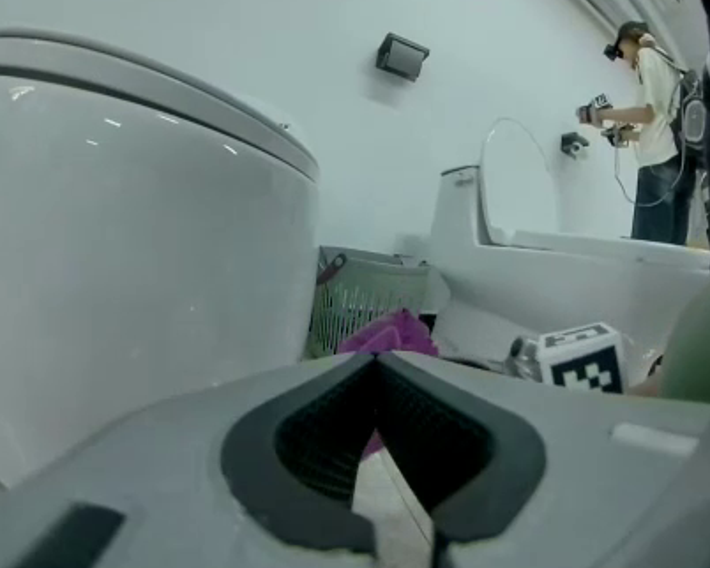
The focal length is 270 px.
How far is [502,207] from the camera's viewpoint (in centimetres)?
64.6

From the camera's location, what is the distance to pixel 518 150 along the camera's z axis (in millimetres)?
685

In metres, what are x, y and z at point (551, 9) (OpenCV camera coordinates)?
(1.304, -1.730, 0.883)

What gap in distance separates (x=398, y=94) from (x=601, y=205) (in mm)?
1582

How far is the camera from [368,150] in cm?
86.8

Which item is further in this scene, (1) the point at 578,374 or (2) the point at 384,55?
(2) the point at 384,55

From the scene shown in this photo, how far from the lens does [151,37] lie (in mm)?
568

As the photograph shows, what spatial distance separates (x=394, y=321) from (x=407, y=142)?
863 mm

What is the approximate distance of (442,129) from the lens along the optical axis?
0.91 metres

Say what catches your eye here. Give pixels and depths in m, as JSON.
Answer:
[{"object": "cloth", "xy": [389, 336], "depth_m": 0.247}]

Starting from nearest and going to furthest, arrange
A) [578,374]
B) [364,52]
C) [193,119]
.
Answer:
[193,119], [578,374], [364,52]

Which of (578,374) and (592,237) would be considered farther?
(592,237)

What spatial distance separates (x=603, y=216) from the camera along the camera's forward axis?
4.390 feet

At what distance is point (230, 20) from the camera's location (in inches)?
24.48

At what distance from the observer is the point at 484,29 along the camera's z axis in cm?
83.3

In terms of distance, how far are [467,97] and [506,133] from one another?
0.41m

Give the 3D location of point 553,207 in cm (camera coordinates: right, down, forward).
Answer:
(68.1, -23.6, 74.6)

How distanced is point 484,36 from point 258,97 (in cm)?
112.4
